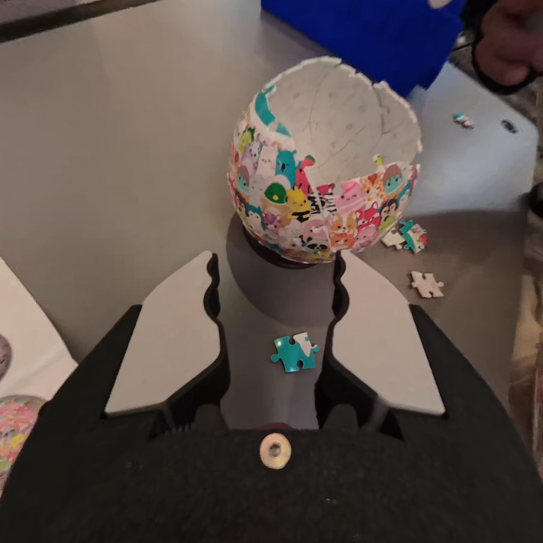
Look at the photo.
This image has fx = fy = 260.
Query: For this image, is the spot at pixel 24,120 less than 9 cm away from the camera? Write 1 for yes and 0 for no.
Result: 0
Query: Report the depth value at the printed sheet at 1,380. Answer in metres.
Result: About 0.152 m
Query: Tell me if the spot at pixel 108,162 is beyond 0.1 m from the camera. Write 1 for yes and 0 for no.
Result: 1
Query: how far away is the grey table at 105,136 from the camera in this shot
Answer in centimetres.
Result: About 23.8 cm
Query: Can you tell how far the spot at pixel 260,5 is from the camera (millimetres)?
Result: About 400 mm
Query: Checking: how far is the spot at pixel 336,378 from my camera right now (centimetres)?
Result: About 7.0 cm
